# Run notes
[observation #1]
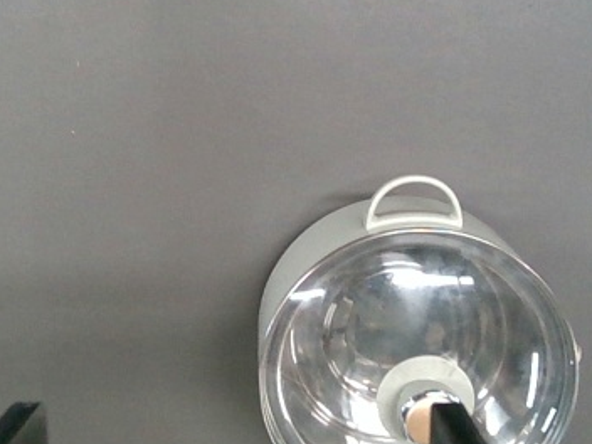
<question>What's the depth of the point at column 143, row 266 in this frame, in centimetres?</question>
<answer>60.8 cm</answer>
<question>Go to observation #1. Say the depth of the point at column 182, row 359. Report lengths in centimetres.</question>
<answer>62.9 cm</answer>
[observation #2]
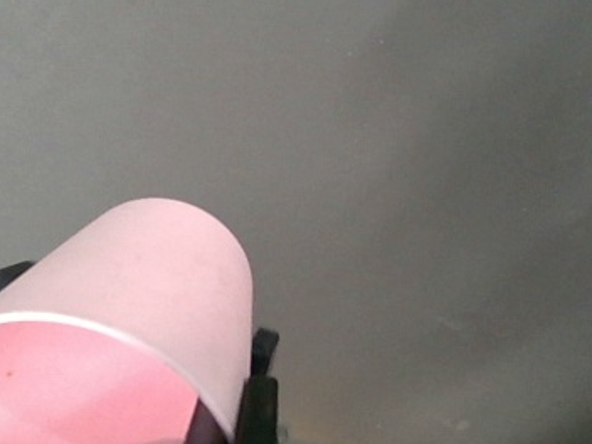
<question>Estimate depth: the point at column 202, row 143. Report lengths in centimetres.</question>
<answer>57.1 cm</answer>
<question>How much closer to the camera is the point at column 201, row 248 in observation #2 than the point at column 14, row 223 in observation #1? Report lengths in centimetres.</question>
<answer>39.7 cm</answer>
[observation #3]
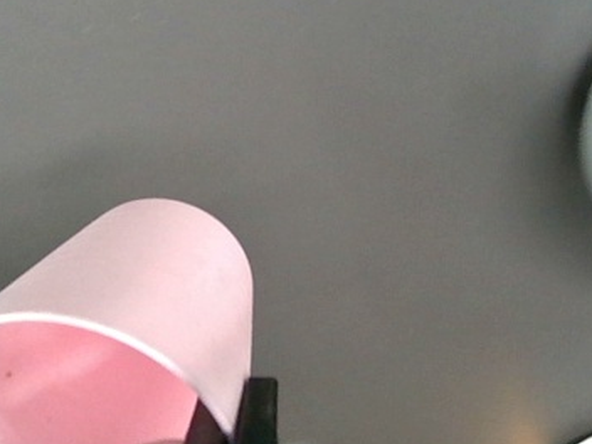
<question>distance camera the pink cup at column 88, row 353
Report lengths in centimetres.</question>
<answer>31.4 cm</answer>
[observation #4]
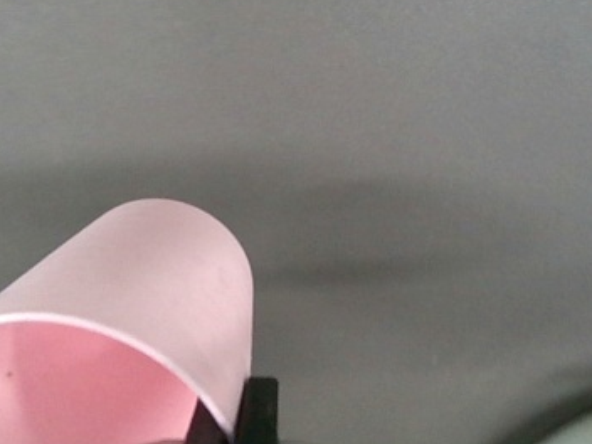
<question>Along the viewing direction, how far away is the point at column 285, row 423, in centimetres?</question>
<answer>32.5 cm</answer>
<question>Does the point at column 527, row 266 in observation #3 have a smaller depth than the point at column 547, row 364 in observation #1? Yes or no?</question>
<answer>No</answer>
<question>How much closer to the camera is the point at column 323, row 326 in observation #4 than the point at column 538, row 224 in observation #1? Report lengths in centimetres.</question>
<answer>30.1 cm</answer>
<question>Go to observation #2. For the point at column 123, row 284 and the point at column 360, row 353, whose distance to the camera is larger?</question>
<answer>The point at column 360, row 353</answer>
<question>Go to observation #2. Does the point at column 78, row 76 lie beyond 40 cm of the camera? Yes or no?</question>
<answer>Yes</answer>
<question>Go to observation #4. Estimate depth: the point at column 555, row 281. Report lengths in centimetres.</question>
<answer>29.9 cm</answer>
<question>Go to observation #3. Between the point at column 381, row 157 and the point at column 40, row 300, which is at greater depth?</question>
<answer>The point at column 381, row 157</answer>
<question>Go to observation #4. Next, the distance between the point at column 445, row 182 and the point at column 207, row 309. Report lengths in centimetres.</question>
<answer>15.1 cm</answer>
